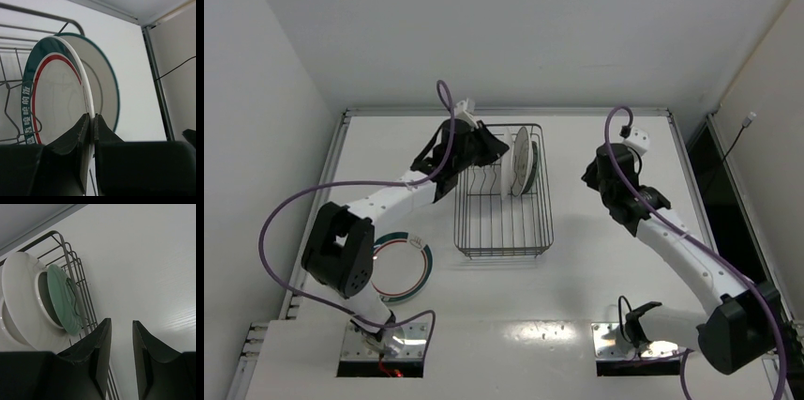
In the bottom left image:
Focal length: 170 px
With the gripper as reference, the large white plate at pixel [20, 297] sits to the left.
The approach-axis offset between the TCP and the large white plate at pixel [20, 297] is 82 millimetres.
